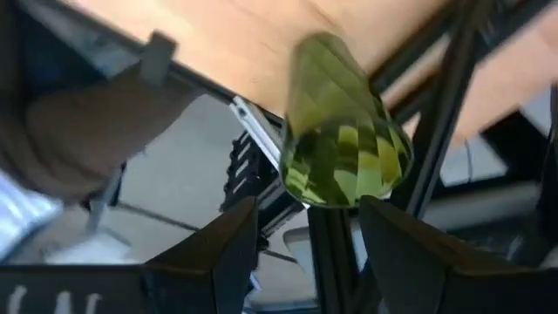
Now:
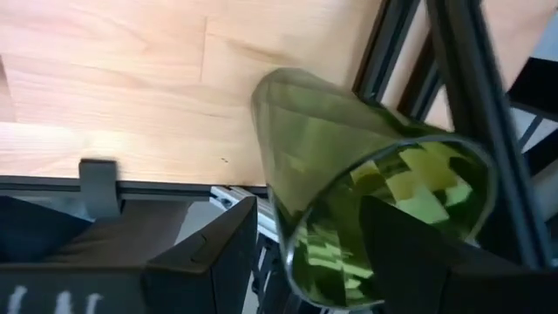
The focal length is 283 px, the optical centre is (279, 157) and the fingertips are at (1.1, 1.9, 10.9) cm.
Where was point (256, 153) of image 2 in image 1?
[284, 87]
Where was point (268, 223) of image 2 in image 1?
[266, 140]
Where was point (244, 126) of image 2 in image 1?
[282, 63]
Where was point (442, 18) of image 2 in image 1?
[449, 58]
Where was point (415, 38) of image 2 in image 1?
[431, 63]
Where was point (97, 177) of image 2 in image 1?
[159, 50]
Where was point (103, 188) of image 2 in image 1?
[159, 62]
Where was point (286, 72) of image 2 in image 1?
[330, 39]
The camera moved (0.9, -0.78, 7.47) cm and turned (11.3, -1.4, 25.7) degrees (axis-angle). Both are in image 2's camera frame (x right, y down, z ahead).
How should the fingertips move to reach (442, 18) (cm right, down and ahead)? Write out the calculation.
In image 1: (449, 58)
Lens distortion: small
Corrected for the turn = (449, 58) rotated by (-11.3, 1.4, -25.7) degrees = (401, 54)
Parallax in x = 401 − 442 = -41 px
Pixels from centre = 401 − 279 = 122 px
Depth = (focal length × move right − pixels from centre × move ahead) / parallax = (283 × 0.9 − 122 × 7.47) / (-41) = (254.7 − 911.34) / (-41) = -656.64 / (-41) = 16.0 cm
Right of the camera = (x − centre x) × depth / focal length = (442 − 279) × 16.0 / 283 = 9.2 cm
Down from the camera = (y − centre y) × depth / focal length = (18 − 157) × 16.0 / 283 = -7.9 cm
Offset = (right, down, depth) − fingertips = (9.2, -7.9, 16.0) − (1.1, 1.9, 10.9) = (8.1, -9.8, 5.1) cm
Between the fingers? no
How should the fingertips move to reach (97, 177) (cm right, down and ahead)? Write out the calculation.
In image 1: (159, 50)
Lens distortion: small
Corrected for the turn = (159, 50) rotated by (-11.3, 1.4, -25.7) degrees = (150, 166)
Parallax in x = 150 − 97 = 53 px
Pixels from centre = 150 − 279 = -129 px
Depth = (focal length × move right − pixels from centre × move ahead) / parallax = (283 × 0.9 − (-129) × 7.47) / 53 = (254.7 − (-963.63)) / 53 = 1218.33 / 53 = 23.0 cm
Right of the camera ≈ -15.0 cm
Down from the camera ≈ 1.7 cm
Offset = (right, down, depth) − fingertips = (-15.0, 1.7, 23.0) − (1.1, 1.9, 10.9) = (-16.1, -0.2, 12.1) cm
Between the fingers? no
